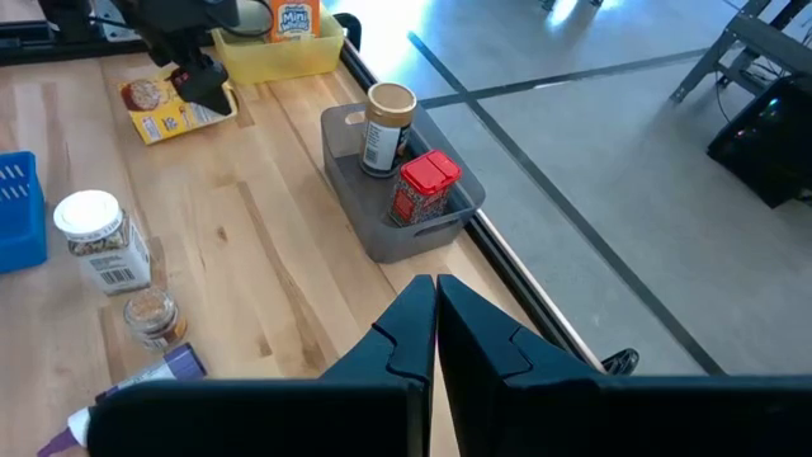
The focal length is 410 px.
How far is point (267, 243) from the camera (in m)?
0.470
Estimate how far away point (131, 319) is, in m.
0.339
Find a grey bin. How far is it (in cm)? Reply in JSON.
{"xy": [393, 243], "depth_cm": 44.7}
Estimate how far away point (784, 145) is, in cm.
204.4
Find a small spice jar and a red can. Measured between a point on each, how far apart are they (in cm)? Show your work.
Small spice jar: pixel (156, 323), depth ≈ 34.5 cm
Red can: pixel (429, 175), depth ≈ 46.3 cm
Difference across the image ≈ 27.4 cm
Depth difference = 46.3 - 34.5 = 11.8 cm
Distance = √(difference across the image² + depth difference²) = √(27.4² + 11.8²) = 29.8 cm
